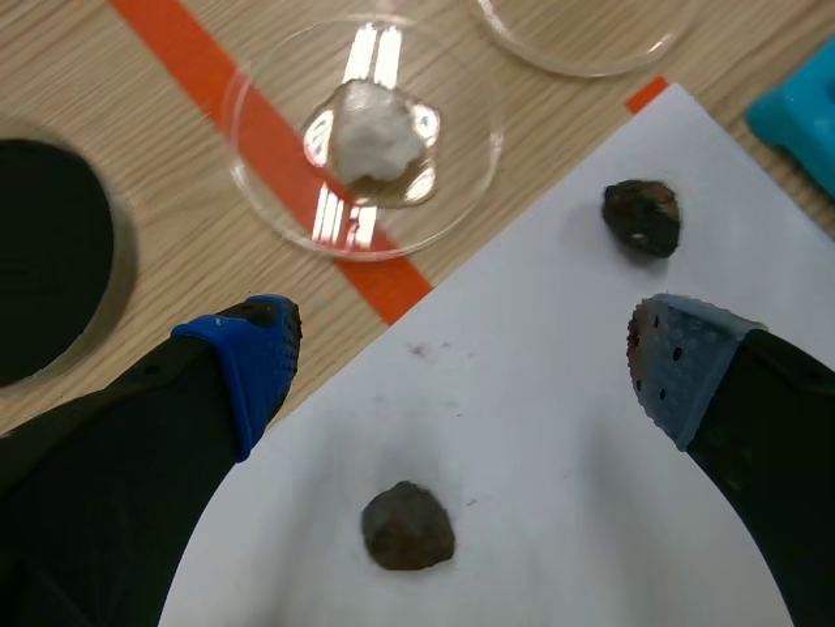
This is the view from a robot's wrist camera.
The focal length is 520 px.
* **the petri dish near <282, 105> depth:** 17.7 centimeters
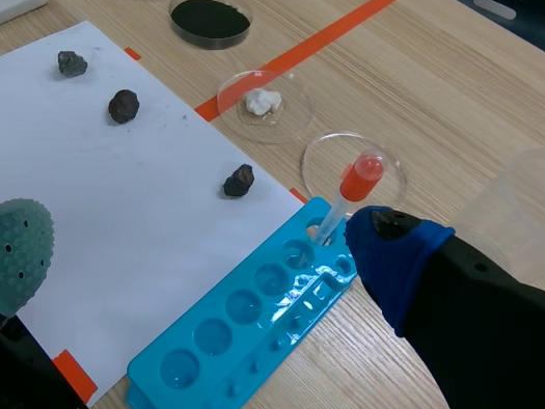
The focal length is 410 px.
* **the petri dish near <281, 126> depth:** 37.3 centimeters
